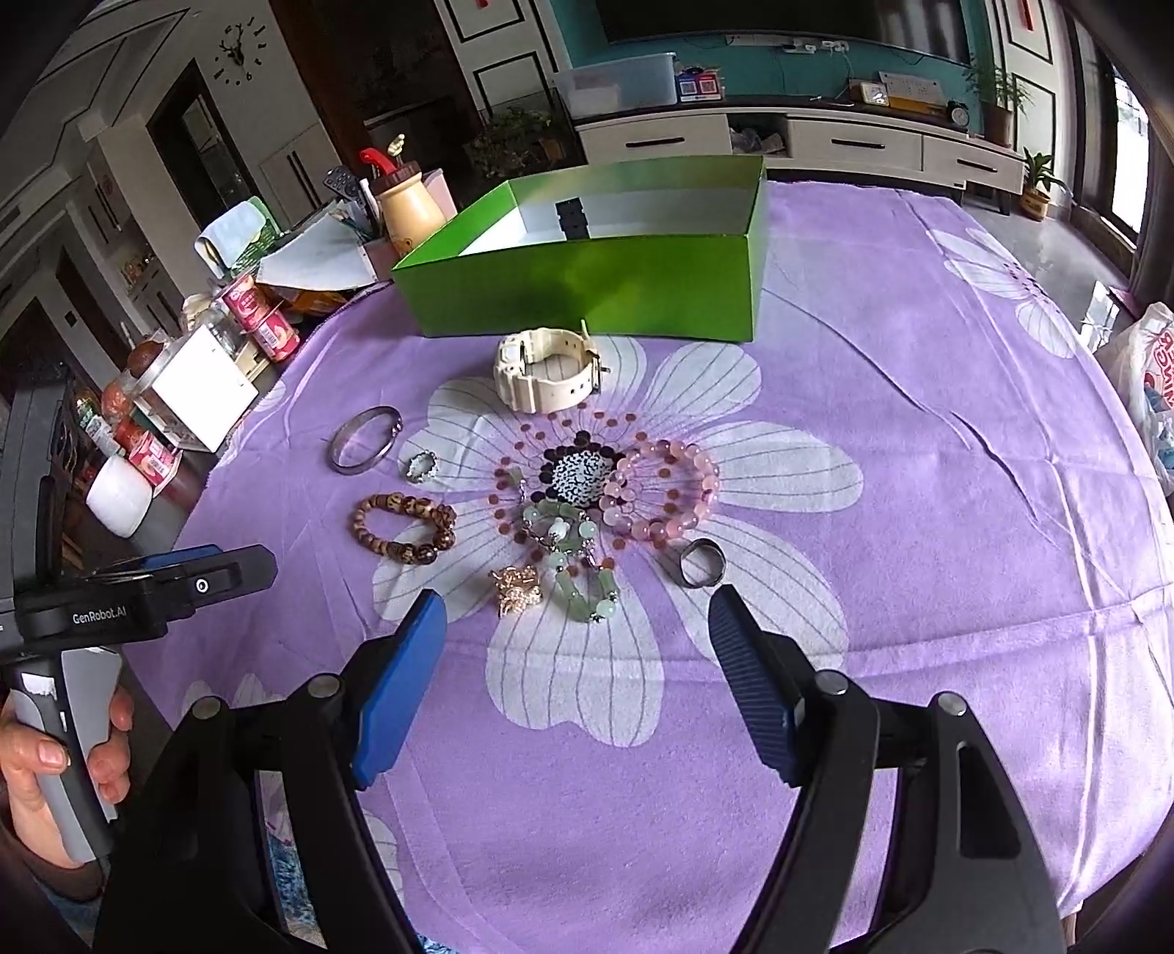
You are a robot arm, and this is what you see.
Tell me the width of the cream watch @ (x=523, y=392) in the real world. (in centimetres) roughly 6.1 cm
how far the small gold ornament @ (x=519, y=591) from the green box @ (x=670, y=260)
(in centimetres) roughly 19.4 cm
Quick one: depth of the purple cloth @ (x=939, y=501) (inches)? roughly 6.5 in
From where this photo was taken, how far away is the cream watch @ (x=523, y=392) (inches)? roughly 9.8 in
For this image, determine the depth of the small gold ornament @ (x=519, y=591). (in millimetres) roughly 184 mm
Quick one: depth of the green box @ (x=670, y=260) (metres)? roughly 0.234 m
